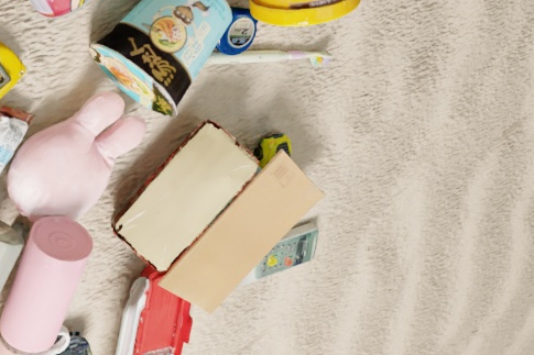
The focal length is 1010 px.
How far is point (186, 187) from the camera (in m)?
1.083
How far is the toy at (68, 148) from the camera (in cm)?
104.2
